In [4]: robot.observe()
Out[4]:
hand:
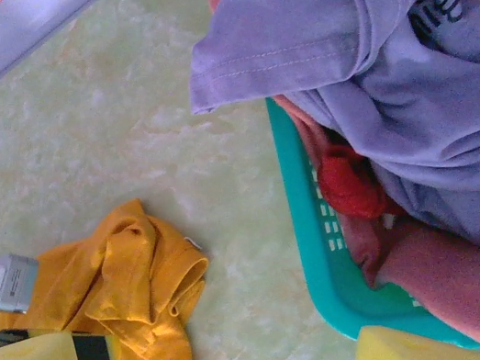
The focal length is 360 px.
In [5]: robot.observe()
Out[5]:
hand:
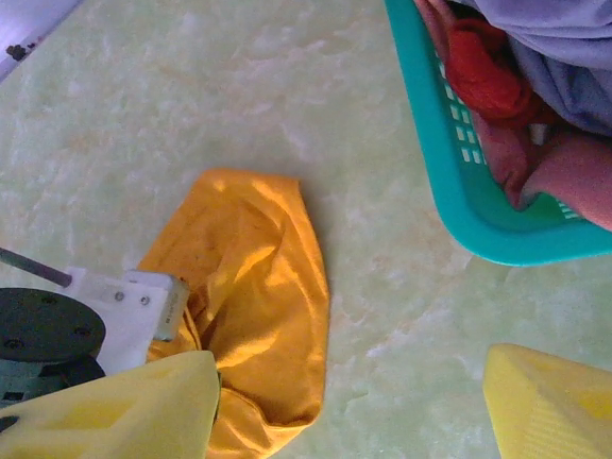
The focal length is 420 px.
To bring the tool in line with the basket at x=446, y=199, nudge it right.
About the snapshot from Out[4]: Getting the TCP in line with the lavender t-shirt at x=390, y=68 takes 0.086 metres to the right and 0.061 metres up.
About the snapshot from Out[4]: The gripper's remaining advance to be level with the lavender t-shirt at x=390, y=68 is 0.115 metres.
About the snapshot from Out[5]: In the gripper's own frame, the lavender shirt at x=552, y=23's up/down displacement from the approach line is 0.069 metres up.
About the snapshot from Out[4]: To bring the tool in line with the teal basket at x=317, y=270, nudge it right.
